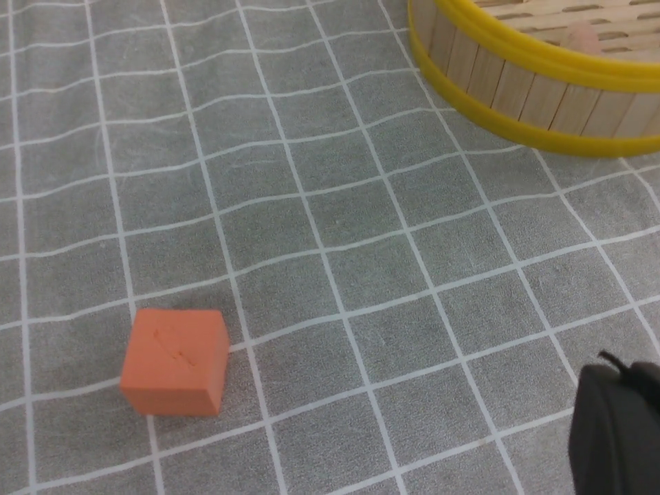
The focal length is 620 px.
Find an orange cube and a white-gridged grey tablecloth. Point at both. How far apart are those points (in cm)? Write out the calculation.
Orange cube: at (176, 361), depth ≈ 25.3 cm
White-gridged grey tablecloth: at (347, 274), depth ≈ 32.0 cm
Gap across the image ≈ 7.4 cm
Depth gap = 32.0 - 25.3 = 6.7 cm
Total distance = √(gap across the image² + depth gap²) = √(7.4² + 6.7²) = 10.0 cm
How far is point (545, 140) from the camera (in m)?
0.369
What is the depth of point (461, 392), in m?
0.290
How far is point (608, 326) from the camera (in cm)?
31.5
